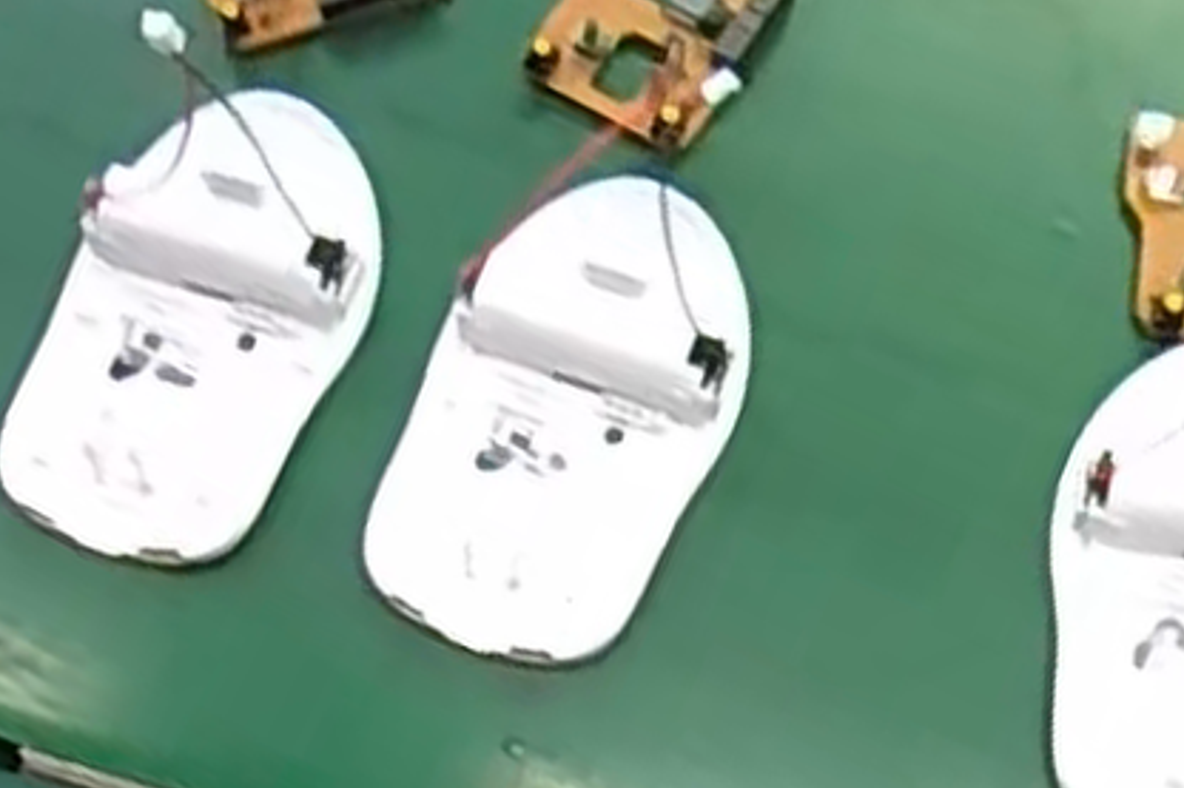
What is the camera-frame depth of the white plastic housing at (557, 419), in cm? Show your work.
Edges: (678, 189), (451, 645)
True size across the line of sight ~ 9.7 cm
Apparent size = sqrt((678 - 451)**2 + (645 - 189)**2) = 509 px
Focal length ~ 1970 px
Depth = focal length * true size / apparent size = 1970 * 9.7 / 509 = 37.5 cm
